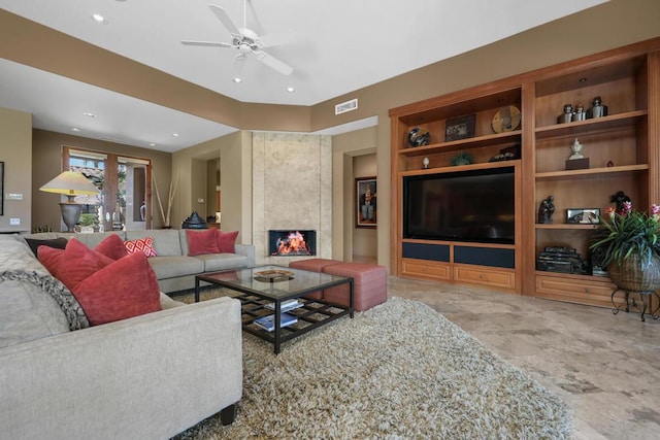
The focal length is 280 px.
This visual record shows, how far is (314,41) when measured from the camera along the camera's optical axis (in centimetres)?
363

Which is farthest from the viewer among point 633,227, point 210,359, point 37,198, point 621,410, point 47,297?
point 37,198

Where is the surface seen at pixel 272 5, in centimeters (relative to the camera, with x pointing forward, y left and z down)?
(300, 60, -226)

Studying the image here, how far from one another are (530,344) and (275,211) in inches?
182

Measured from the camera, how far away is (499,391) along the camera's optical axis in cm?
154

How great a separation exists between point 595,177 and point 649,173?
1.81ft

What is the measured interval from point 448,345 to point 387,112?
3.75 meters

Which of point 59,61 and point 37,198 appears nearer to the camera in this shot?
point 59,61

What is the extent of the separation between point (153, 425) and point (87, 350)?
1.24 ft

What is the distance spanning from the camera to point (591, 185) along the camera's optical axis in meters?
3.44

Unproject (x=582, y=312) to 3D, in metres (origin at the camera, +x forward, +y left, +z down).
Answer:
(2.87, -2.54, 0.94)

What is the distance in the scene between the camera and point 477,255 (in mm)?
3852

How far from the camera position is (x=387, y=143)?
4723 millimetres

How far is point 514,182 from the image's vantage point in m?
3.62

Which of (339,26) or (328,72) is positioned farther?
(328,72)

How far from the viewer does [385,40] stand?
3625mm

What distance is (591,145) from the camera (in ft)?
11.3

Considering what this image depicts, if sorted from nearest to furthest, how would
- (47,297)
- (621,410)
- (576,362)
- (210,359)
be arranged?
(47,297), (210,359), (621,410), (576,362)

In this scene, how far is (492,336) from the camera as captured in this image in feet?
7.54

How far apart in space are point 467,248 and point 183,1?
4.46m

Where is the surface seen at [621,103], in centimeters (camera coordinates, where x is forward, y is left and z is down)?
(326, -334, -133)

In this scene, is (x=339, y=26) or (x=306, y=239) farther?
(x=306, y=239)

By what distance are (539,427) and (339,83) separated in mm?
4858
